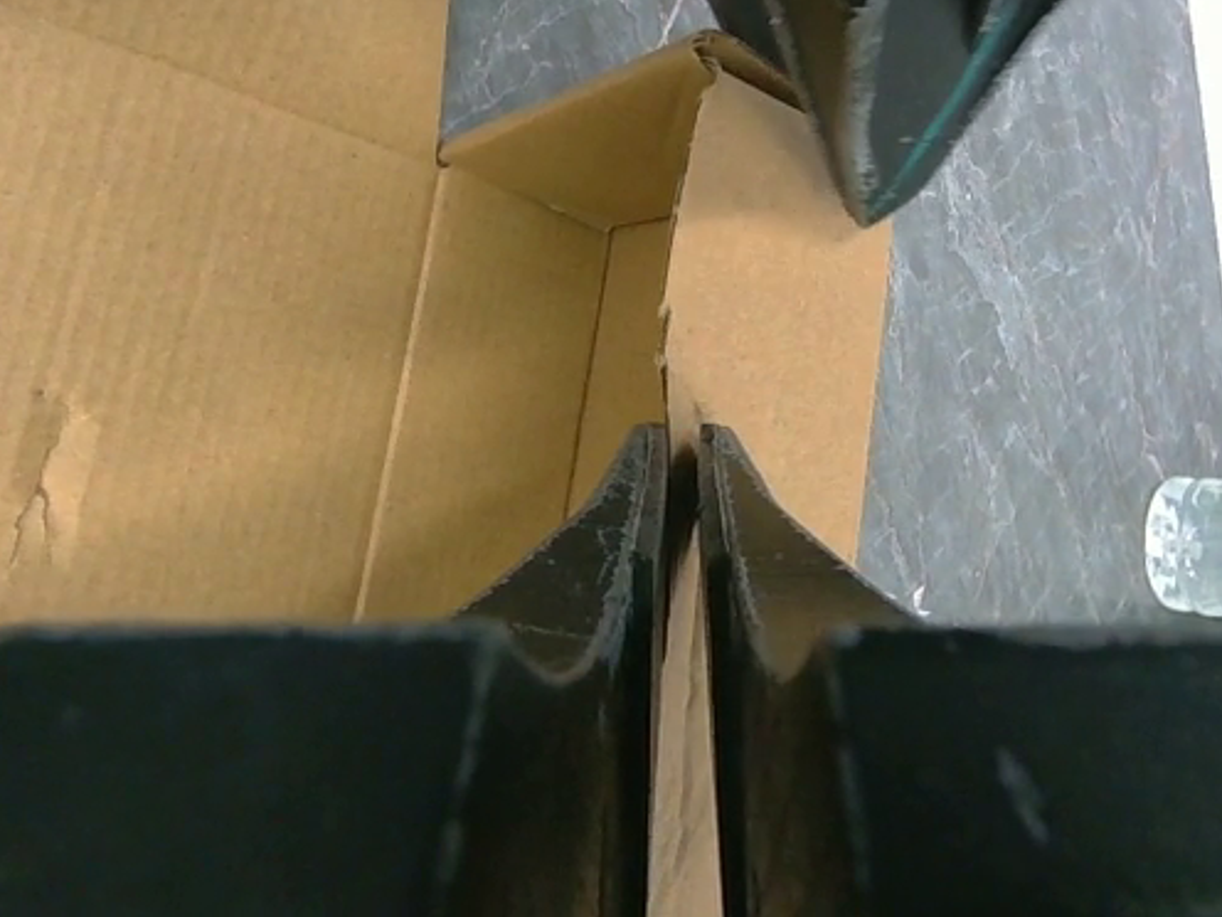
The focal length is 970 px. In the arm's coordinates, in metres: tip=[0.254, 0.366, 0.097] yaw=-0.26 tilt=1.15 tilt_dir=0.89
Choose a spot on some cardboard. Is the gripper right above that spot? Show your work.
Cardboard: at (257, 361)
Where the gripper would land: (416, 446)
Error right in the image ~ -0.034 m
Error up in the image ~ 0.017 m
Image right, in the arm's axes = (cos(yaw), sin(yaw)) = (cos(-0.26), sin(-0.26)) = (0.966, -0.257)
Image up, in the arm's axes = (-sin(yaw), cos(yaw)) = (0.257, 0.966)
Move = error right * image right + error up * image up = -0.034 * (0.966, -0.257) + 0.017 * (0.257, 0.966) = (-0.028, 0.025) m
Goal = tip + move = (0.254, 0.366) + (-0.028, 0.025) = (0.226, 0.391) m
Distance to move = sqrt((-0.028)**2 + 0.025**2) = 0.038 m
Lined up (within 0.02 m)? 0.038 >= 0.02, so no
